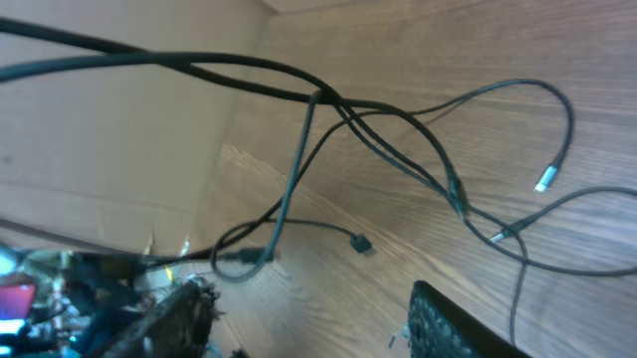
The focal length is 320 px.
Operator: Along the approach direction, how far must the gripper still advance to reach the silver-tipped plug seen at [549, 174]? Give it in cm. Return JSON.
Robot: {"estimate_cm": 24.2}
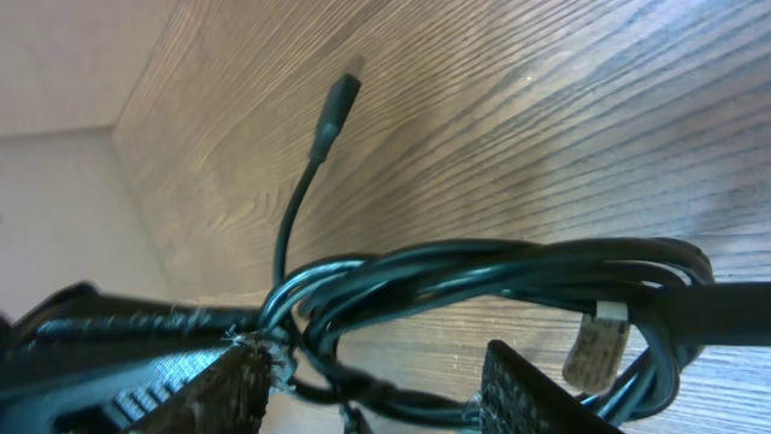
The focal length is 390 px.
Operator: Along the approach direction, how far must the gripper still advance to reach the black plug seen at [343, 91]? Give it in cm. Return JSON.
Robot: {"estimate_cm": 26.8}
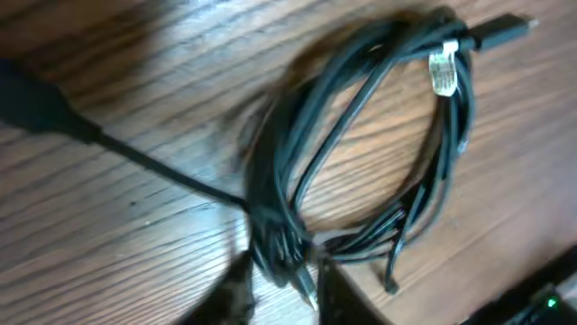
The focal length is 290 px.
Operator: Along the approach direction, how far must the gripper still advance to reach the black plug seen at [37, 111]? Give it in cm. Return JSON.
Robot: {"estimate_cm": 1.4}
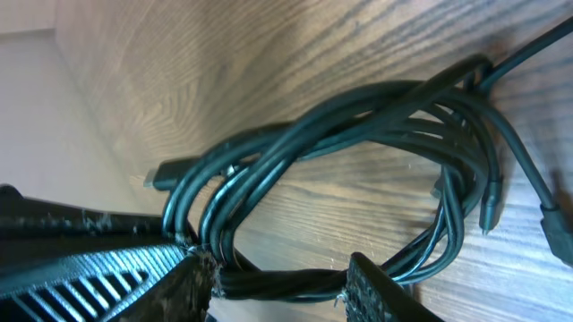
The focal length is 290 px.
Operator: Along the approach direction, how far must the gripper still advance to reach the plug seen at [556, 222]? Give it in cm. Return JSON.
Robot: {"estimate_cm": 3.8}
